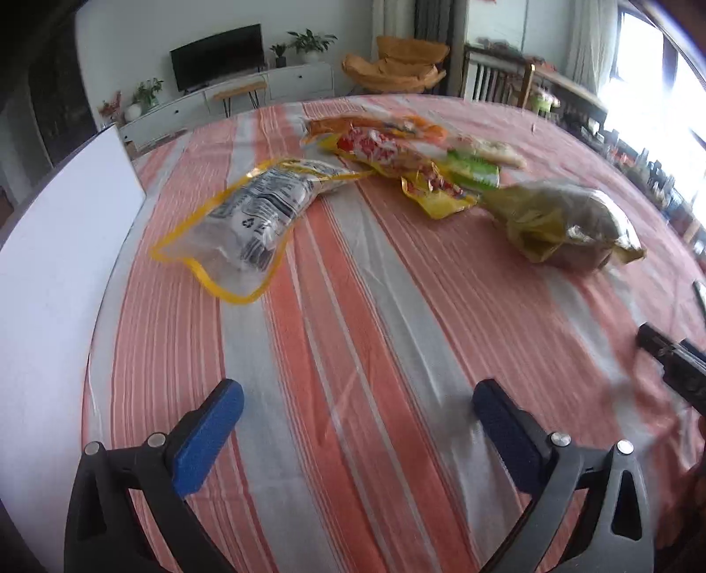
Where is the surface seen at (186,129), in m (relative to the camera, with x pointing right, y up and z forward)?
(-1.562, 1.611, 1.762)

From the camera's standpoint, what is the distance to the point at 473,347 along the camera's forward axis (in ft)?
0.409

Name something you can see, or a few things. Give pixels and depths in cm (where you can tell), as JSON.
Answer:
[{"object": "striped cloth", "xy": [353, 309], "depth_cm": 13.8}, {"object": "white box wall", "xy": [58, 282]}, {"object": "gold bag", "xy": [569, 225], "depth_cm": 11.8}]

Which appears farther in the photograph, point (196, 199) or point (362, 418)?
point (196, 199)

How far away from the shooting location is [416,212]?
0.604 ft

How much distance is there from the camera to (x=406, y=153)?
0.195m

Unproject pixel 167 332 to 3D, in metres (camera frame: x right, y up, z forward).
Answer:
(-0.109, -0.016, 0.130)

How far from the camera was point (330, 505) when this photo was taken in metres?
0.086

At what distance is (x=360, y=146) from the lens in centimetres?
21.9

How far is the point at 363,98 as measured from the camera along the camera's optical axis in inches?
15.17

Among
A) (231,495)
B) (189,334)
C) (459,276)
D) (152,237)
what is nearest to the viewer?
(231,495)

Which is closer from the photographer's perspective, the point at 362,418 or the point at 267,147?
the point at 362,418

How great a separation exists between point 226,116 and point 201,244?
103.47 inches

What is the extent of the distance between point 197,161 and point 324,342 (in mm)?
291

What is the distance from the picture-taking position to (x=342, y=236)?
0.169 meters

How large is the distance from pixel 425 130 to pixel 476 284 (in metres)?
0.238

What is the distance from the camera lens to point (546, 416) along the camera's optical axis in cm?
10.1

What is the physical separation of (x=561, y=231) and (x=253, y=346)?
0.586 ft
